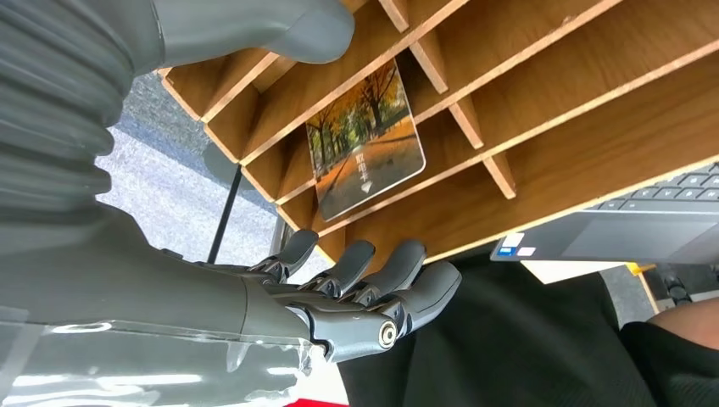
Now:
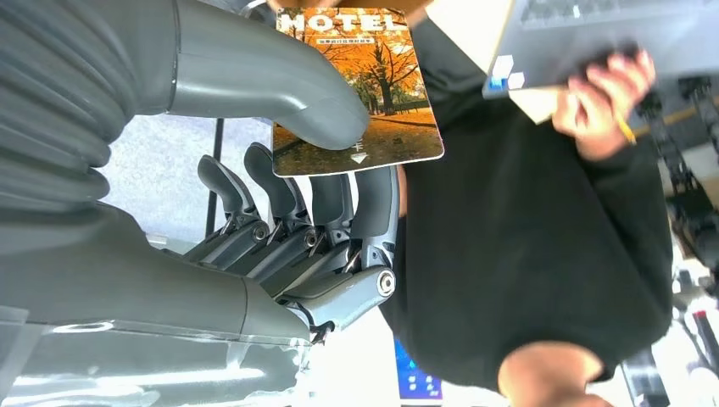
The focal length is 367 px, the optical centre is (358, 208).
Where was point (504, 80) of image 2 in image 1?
[514, 248]
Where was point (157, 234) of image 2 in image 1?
hidden
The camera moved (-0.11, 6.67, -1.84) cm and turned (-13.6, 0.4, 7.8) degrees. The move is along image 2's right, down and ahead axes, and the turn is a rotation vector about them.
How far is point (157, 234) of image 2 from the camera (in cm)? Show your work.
Same point in image 1: hidden, so can't triangulate
Depth by eye ≈ 245.5 cm
